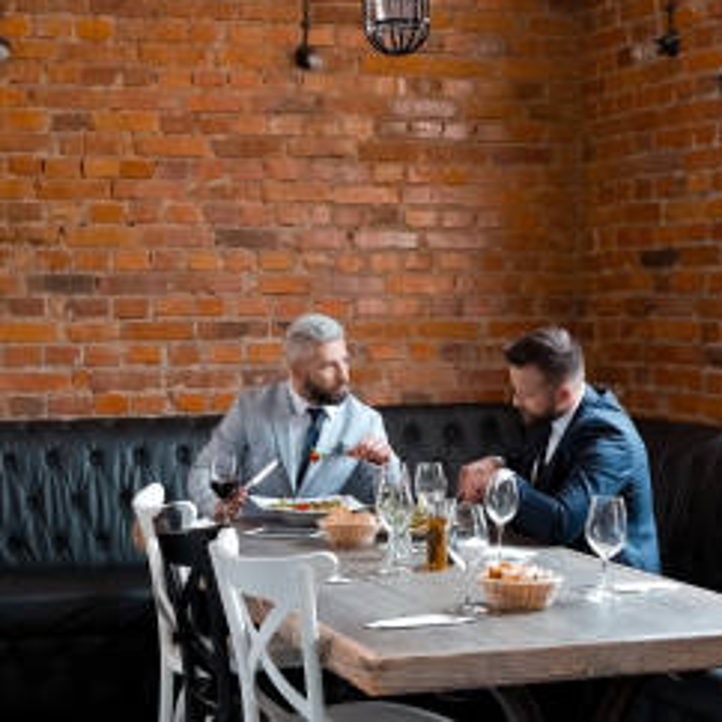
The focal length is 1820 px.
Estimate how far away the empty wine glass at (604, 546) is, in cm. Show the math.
Opposite edges: (604, 496), (604, 598)
True size ≈ 20.1 cm
Size in the image = 598 - 496 = 102 px
Distance from the camera = focal length * true size / size in the image = 1820 * 20.1 / 102 = 358.6 cm
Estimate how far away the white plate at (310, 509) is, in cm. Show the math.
Opposite edges: (242, 510), (366, 508)
True size ≈ 31.5 cm
Size in the image = sqrt((366 - 242)^2 + (510 - 508)^2) = 124 px
Distance from the camera = focal length * true size / size in the image = 1820 * 31.5 / 124 = 462.3 cm
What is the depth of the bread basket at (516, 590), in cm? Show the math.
Opposite edges: (481, 589), (559, 588)
True size ≈ 14.8 cm
Size in the image = sqrt((559 - 481)^2 + (589 - 588)^2) = 78 px
Distance from the camera = focal length * true size / size in the image = 1820 * 14.8 / 78 = 345.3 cm
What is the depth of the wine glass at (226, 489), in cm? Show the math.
Opposite edges: (218, 456), (227, 522)
True size ≈ 16.6 cm
Size in the image = sqrt((227 - 218)^2 + (522 - 456)^2) = 67 px
Distance from the camera = focal length * true size / size in the image = 1820 * 16.6 / 67 = 450.9 cm
